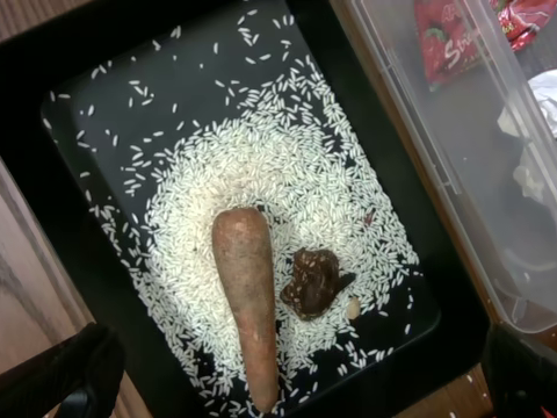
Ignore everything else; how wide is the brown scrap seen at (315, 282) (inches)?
I'd put it at 1.7 inches.
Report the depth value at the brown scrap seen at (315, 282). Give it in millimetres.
Maybe 225 millimetres.
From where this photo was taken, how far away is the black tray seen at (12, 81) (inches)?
About 7.9 inches from the camera.
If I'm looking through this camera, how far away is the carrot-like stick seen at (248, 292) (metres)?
0.210 metres from the camera.
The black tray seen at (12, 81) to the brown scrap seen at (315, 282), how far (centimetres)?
It's about 19.9 centimetres.
